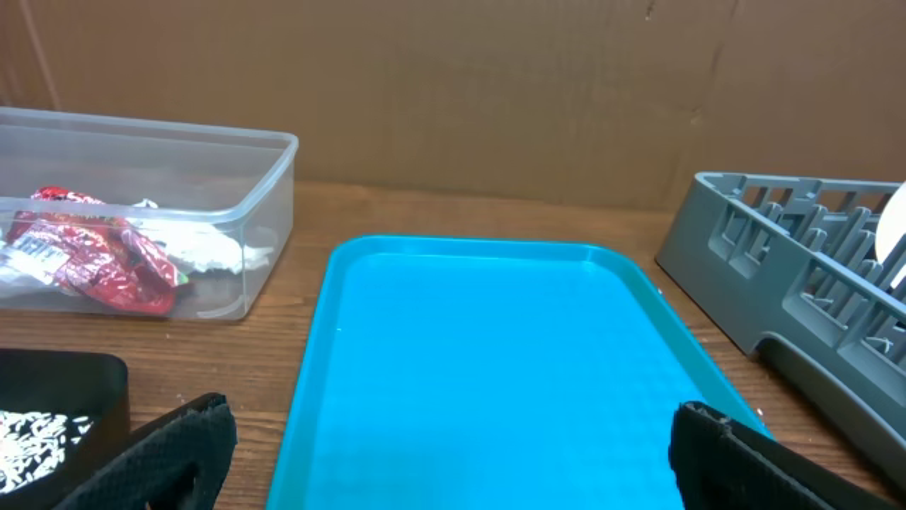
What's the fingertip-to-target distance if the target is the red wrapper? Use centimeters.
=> 32.3 centimeters
